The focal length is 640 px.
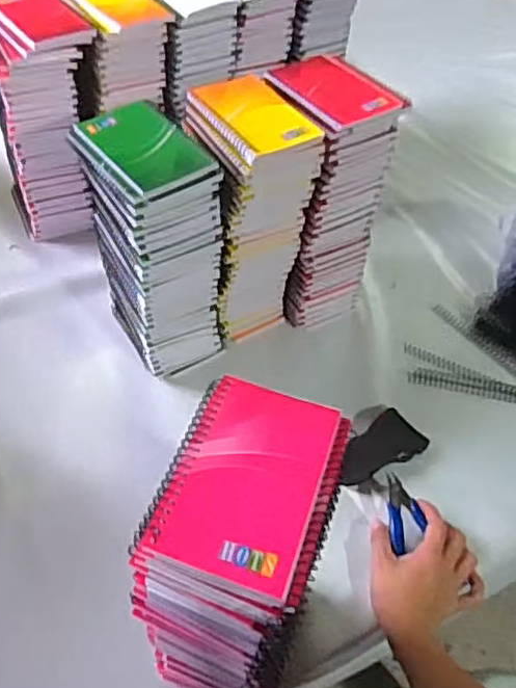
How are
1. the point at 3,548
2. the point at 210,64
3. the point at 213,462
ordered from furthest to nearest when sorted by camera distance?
the point at 210,64 → the point at 3,548 → the point at 213,462

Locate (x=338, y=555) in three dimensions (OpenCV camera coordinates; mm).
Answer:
(77, 205, 622)

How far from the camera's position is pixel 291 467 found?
376 mm

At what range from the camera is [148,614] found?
402 mm

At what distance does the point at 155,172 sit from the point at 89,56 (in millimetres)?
282

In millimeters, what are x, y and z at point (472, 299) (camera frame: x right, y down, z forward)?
(278, -57, 868)

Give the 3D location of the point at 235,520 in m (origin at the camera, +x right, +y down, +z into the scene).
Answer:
(-0.013, 0.098, 0.350)

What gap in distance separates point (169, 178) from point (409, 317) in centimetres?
40.8

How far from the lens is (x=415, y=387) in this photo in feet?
2.520

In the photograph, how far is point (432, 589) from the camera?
584mm

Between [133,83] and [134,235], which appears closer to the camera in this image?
[134,235]

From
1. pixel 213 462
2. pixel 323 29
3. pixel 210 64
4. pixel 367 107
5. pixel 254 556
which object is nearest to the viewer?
pixel 254 556

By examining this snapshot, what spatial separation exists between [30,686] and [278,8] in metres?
0.834

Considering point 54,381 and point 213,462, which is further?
point 54,381

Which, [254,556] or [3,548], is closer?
[254,556]

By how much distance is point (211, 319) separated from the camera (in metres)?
0.723

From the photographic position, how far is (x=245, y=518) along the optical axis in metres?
0.351

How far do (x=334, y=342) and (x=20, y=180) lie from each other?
0.455 metres

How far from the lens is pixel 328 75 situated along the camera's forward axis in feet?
2.246

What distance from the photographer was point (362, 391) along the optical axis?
75.0cm

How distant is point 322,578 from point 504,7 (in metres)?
1.422

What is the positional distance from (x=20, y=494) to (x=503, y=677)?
2.033 feet

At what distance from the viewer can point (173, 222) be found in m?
0.585
